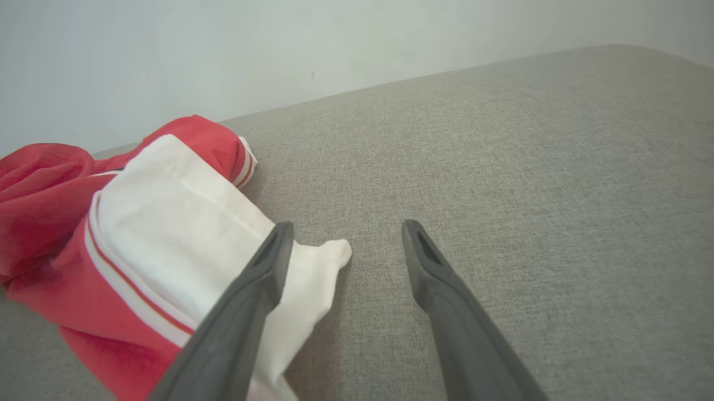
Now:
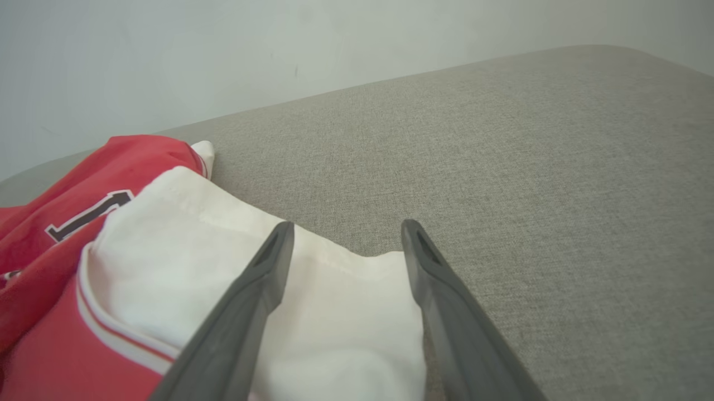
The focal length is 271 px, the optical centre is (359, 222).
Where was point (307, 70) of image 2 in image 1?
[325, 71]
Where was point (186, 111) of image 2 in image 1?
[206, 111]
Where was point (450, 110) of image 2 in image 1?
[471, 108]
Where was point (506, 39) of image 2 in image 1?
[523, 40]
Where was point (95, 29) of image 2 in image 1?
[121, 32]
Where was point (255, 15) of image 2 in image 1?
[275, 18]
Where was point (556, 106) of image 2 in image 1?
[576, 103]
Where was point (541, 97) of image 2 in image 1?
[561, 95]
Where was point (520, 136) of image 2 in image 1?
[541, 132]
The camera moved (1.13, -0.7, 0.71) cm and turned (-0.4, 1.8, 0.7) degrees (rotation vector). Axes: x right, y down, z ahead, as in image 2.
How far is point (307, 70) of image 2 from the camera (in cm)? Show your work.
Same point in image 1: (325, 71)
Lens distortion: small
With the camera's turn undone = (325, 71) rotated by (0.4, -1.8, -0.7) degrees = (314, 68)
Disparity in x = 314 − 307 = 7 px, too small to triangulate
Depth by eye ≈ 49.0 cm
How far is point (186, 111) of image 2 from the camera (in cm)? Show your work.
Same point in image 1: (206, 111)
Lens distortion: small
With the camera's turn undone = (206, 111) rotated by (0.4, -1.8, -0.7) degrees = (193, 109)
Disparity in x = 193 − 186 = 7 px, too small to triangulate
Depth by eye ≈ 53.8 cm
